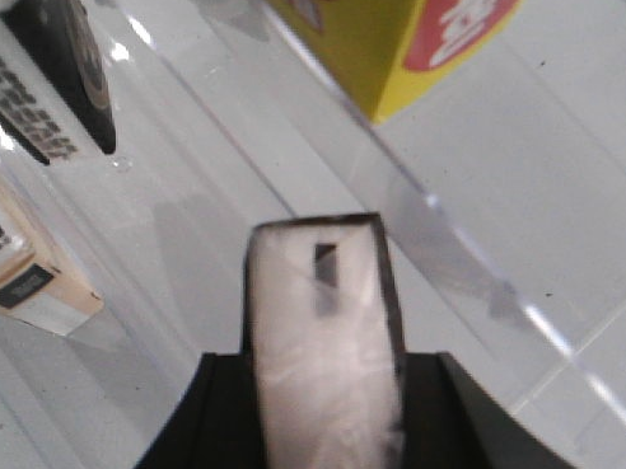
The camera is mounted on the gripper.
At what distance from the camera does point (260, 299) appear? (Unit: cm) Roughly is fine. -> 9
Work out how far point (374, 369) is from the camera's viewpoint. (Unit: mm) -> 91
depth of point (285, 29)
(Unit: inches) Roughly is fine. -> 6
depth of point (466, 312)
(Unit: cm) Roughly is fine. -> 27
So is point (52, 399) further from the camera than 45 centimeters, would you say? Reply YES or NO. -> NO
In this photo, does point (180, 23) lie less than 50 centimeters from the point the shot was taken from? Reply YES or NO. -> YES
